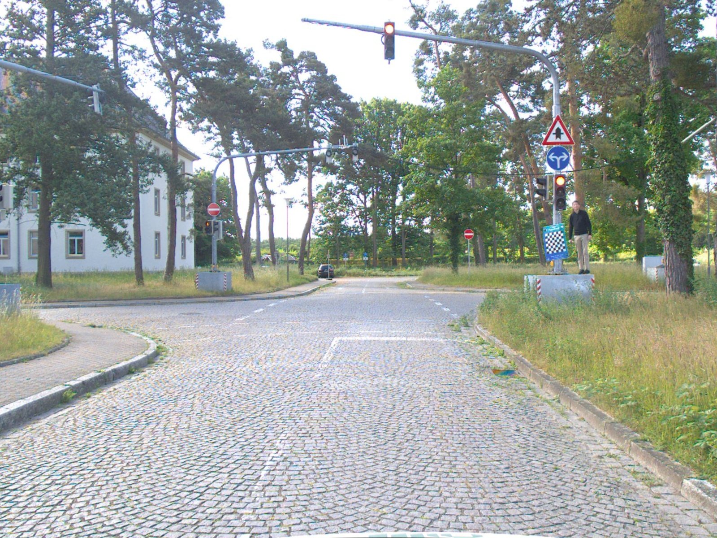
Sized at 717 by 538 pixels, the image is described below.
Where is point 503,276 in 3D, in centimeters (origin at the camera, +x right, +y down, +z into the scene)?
(823, 40, 4095)

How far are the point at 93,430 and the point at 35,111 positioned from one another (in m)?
28.5

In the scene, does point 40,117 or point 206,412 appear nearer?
point 206,412

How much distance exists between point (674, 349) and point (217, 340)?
10622mm

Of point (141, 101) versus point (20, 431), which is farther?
point (141, 101)

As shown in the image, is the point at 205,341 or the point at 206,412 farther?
the point at 205,341

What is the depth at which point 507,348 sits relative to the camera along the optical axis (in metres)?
12.6

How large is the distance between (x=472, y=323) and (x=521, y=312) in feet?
12.3

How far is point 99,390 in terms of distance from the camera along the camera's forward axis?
32.1ft

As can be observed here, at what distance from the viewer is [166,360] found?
511 inches

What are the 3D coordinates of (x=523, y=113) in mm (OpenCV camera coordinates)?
(11148, -10017, 48530)

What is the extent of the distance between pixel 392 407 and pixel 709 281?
9.88m

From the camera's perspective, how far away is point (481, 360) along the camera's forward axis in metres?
11.9

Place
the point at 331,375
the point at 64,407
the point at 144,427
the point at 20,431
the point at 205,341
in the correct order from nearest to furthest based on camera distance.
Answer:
the point at 144,427, the point at 20,431, the point at 64,407, the point at 331,375, the point at 205,341

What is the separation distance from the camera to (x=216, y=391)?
349 inches

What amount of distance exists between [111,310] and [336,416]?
1997 cm

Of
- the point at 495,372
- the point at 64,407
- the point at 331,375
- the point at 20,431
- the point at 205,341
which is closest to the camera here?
the point at 20,431

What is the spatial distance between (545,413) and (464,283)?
36033 millimetres

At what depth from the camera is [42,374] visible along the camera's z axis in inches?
392

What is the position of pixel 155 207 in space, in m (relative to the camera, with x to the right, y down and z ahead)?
(-17.50, -5.08, 63.23)

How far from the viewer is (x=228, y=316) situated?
21.8 metres

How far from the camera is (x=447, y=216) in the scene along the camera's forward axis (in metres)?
47.9

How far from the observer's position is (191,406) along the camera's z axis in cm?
807
